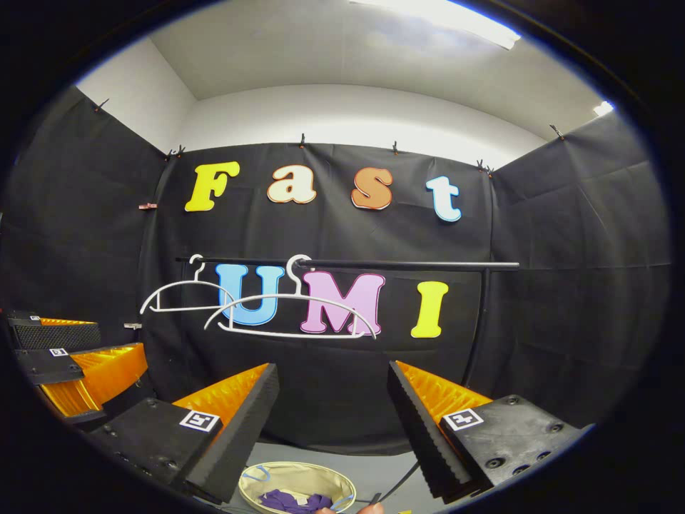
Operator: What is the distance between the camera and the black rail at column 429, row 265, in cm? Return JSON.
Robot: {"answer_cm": 37.2}
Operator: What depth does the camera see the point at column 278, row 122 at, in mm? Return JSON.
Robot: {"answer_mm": 1207}
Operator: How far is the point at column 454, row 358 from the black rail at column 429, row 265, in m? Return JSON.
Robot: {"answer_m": 0.905}
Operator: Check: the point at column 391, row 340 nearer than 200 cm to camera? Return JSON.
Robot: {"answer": true}
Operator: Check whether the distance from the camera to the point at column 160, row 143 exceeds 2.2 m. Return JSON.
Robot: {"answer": false}
